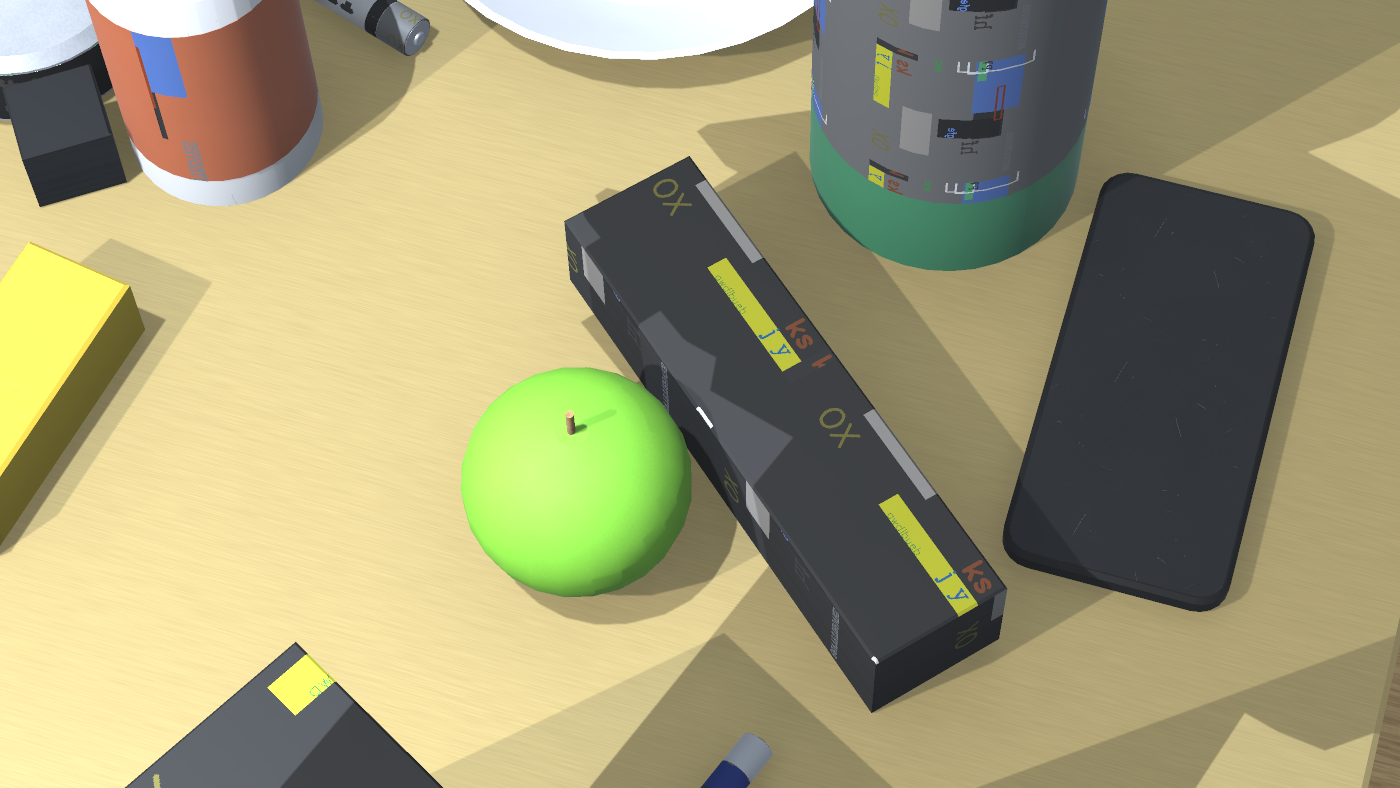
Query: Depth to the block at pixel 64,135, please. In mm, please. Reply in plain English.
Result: The block at pixel 64,135 has a depth from the camera of 979mm.
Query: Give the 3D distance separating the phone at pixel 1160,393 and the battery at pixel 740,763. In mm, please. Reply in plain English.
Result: Measured in 3D, the distance from the phone at pixel 1160,393 to the battery at pixel 740,763 is 180mm.
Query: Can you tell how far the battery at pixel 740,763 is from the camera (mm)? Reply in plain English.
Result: The z-distance from the camera to the battery at pixel 740,763 is 892mm.
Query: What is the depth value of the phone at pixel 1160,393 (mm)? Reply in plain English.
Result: In this image, the depth of the phone at pixel 1160,393 is roughly 951mm.
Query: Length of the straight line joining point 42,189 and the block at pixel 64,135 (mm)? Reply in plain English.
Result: Taking depth into account, point 42,189 and the block at pixel 64,135 are 23mm apart.
